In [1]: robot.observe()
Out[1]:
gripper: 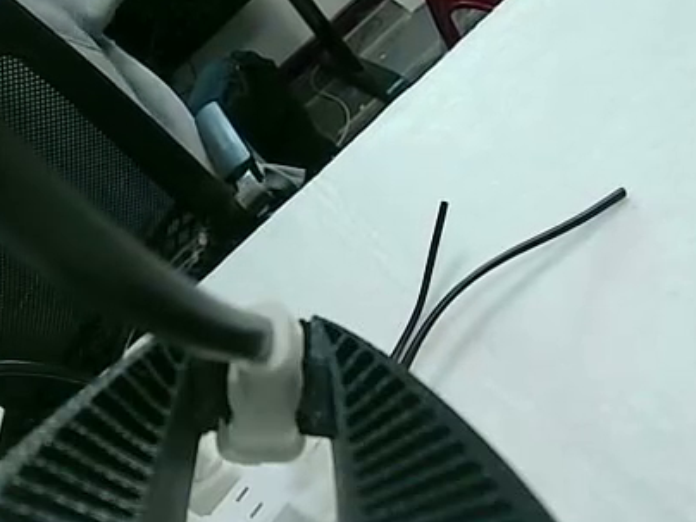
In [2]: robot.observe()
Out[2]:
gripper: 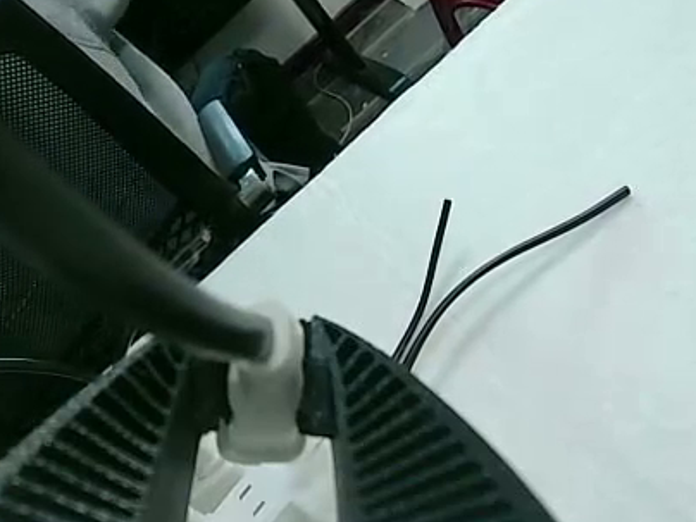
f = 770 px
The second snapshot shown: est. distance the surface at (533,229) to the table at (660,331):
7.6 centimetres
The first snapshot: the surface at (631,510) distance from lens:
24.5 centimetres
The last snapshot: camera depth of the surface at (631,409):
26.4 centimetres
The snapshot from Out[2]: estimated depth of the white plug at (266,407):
12.4 centimetres
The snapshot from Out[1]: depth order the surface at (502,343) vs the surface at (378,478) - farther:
the surface at (502,343)
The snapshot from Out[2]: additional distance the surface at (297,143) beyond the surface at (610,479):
99.7 centimetres
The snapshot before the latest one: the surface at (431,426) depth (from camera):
10.4 centimetres
